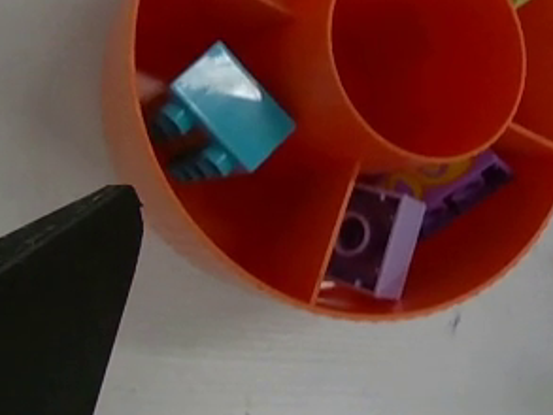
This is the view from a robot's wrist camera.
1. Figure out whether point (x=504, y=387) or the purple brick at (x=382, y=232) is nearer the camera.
the purple brick at (x=382, y=232)
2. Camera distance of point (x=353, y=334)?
30.8 centimetres
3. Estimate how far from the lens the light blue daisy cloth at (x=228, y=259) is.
can't see any light blue daisy cloth
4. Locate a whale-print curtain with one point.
not in this picture
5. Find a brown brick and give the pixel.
not in this picture
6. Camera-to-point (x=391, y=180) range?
22.4 centimetres
